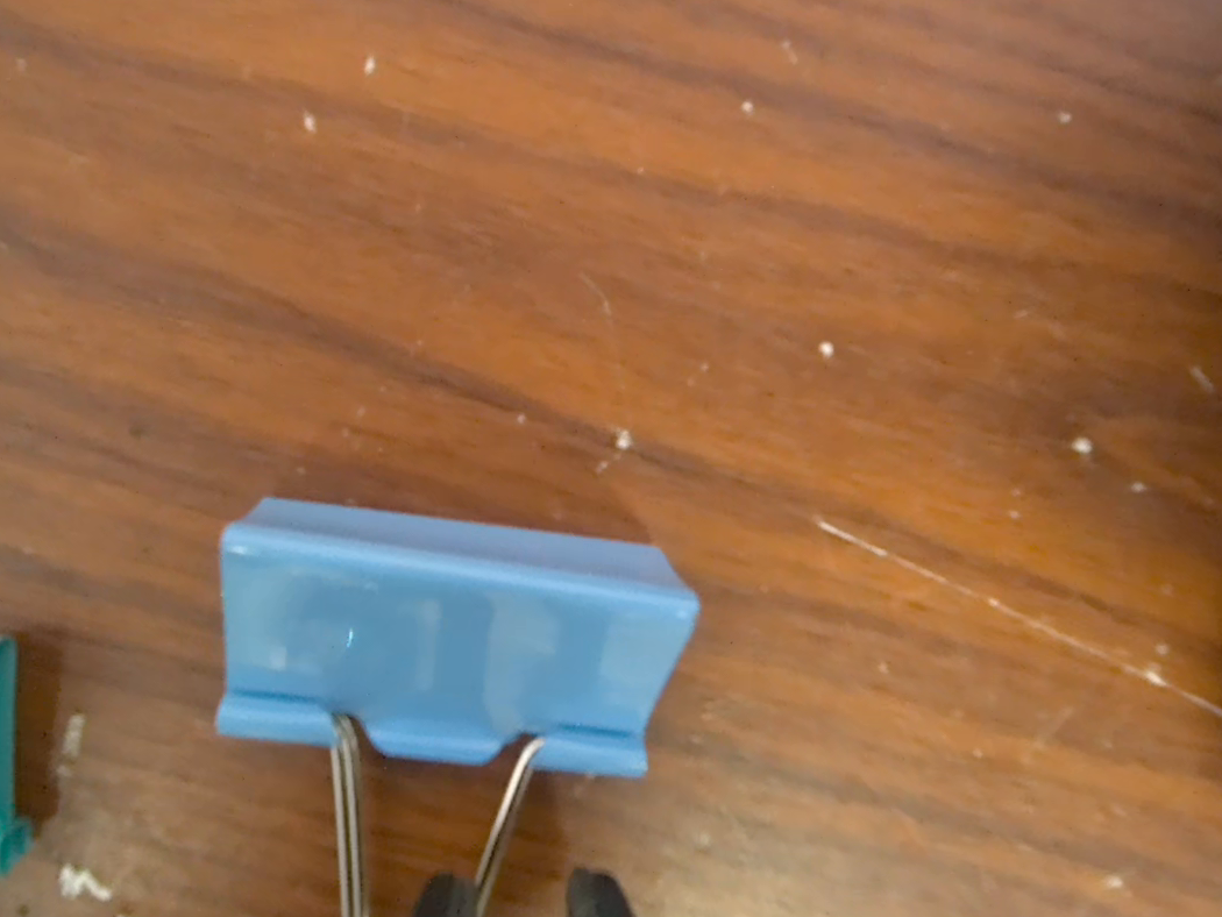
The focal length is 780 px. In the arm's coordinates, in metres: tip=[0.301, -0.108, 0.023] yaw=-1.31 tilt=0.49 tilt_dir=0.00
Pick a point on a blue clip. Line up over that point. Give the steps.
Blue clip: pixel (453, 644)
Where the gripper would land: (503, 845)
Gap right in the image ≈ -0.006 m
Gap up in the image ≈ 0.027 m
Image right, in the arm's axes = (cos(yaw), sin(yaw)) = (cos(-1.31), sin(-1.31)) = (0.258, -0.966)
Image up, in the arm's axes = (-sin(yaw), cos(yaw)) = (0.966, 0.258)
Move = gap right * image right + gap up * image up = -0.006 * (0.258, -0.966) + 0.027 * (0.966, 0.258) = (0.025, 0.013) m
Goal = tip + move = (0.301, -0.108) + (0.025, 0.013) = (0.326, -0.095) m
Length of the move = sqrt(0.025^2 + 0.013^2) = 0.028 m
Lined up already (within 0.02 m)? 0.028 >= 0.02, so no
